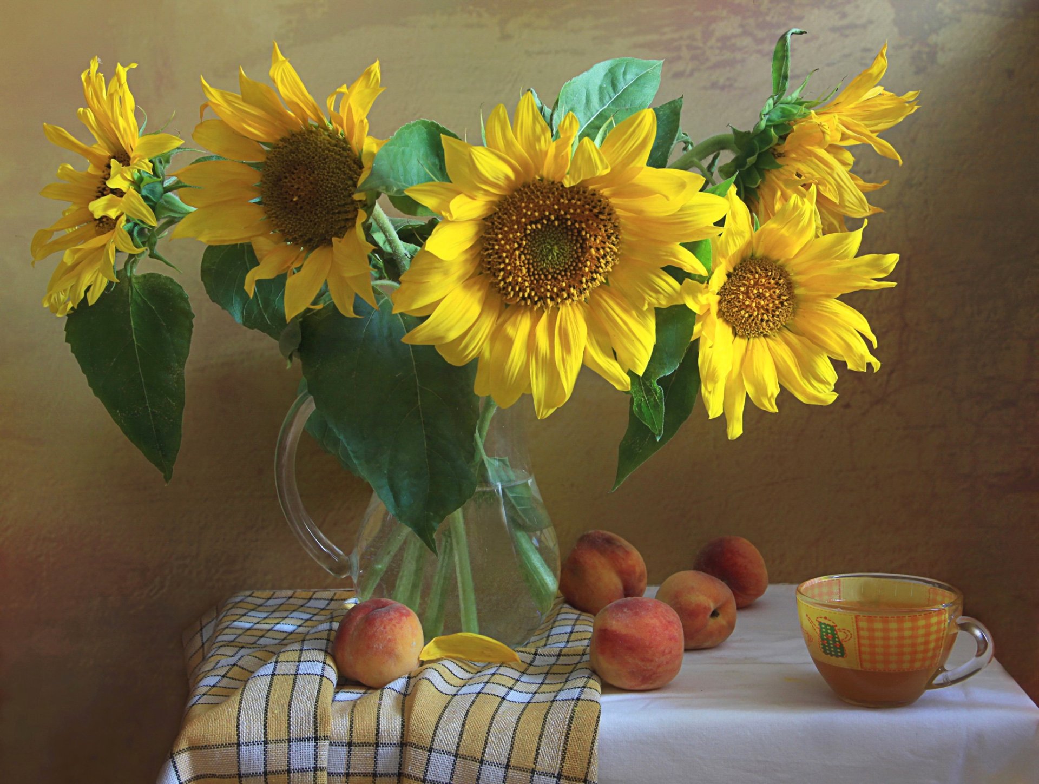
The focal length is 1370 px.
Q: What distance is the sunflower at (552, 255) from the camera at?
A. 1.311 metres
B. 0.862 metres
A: B
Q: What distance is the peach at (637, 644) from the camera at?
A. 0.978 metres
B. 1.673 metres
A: A
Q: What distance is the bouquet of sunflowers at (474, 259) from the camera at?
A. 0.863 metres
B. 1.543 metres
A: A
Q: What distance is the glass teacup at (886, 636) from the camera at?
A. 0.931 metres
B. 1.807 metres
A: A
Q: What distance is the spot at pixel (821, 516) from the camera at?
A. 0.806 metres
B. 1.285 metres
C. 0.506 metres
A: B
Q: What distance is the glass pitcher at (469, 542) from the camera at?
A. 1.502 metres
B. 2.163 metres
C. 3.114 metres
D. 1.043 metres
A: D
